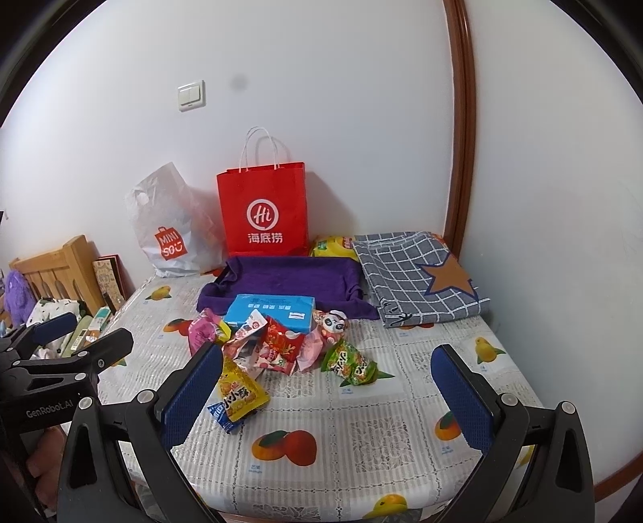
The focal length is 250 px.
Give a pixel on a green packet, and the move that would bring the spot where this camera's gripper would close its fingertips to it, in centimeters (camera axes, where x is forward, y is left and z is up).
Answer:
(350, 361), offset (21.1, -3.4, -9.0)

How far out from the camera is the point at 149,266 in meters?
0.78

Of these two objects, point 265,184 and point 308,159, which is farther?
point 308,159

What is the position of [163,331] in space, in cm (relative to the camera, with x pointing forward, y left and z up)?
(43.5, 34.7, -12.3)

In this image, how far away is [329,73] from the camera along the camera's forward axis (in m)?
0.51

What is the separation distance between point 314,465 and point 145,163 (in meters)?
0.90

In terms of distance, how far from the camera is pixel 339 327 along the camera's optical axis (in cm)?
38.6

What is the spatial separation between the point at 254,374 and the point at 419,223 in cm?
65.7

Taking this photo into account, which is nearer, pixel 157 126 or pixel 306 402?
pixel 306 402

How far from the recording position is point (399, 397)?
1.049ft

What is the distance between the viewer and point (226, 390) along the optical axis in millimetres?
278

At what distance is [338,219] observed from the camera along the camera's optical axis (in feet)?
2.42

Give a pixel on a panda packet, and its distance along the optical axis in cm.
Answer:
[331, 322], 38.8 cm

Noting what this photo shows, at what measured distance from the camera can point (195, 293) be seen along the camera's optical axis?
22.25 inches

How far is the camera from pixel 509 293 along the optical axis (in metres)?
0.50

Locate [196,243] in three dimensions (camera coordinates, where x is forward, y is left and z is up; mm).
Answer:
(601, 349, 81)

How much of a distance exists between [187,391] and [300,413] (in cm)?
27.1

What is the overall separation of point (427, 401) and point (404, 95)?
734 mm
